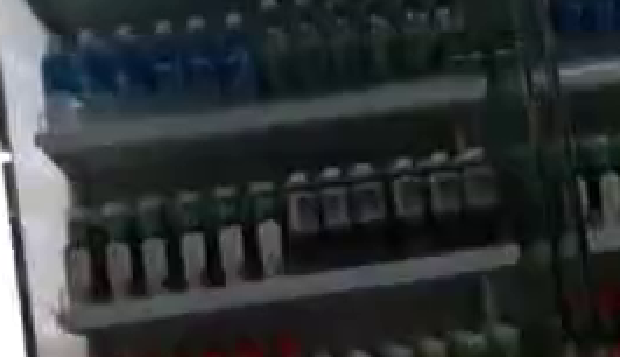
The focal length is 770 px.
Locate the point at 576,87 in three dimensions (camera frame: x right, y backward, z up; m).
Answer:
(0.549, -1.621, 0.183)

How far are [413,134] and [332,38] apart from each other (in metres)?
0.29

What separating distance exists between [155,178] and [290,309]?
0.43 m

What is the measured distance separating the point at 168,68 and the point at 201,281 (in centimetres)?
43.6

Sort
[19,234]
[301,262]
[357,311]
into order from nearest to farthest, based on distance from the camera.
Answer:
[19,234] < [301,262] < [357,311]

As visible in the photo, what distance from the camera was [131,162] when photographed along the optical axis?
167.4 cm

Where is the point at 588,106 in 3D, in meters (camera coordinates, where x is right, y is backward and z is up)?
(0.616, -1.737, 0.156)

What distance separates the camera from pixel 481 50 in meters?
1.62

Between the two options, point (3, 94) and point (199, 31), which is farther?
point (199, 31)

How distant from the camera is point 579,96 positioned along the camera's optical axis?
168.1 centimetres

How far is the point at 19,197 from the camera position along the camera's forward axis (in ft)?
4.46

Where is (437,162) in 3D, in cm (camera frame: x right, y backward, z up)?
(25.7, -157.8, 3.0)

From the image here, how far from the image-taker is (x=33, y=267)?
136.1cm

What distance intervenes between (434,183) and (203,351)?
22.46 inches

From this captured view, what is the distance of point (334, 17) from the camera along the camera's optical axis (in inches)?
64.15

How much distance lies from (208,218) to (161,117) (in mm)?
221

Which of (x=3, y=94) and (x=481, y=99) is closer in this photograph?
(x=3, y=94)

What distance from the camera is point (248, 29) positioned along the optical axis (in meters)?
1.61

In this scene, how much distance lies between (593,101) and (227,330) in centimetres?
95.5

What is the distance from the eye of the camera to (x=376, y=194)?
154.0 cm

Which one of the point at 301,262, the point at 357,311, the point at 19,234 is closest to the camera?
the point at 19,234

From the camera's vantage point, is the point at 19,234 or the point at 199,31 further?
the point at 199,31

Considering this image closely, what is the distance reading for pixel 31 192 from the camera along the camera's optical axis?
56.42 inches
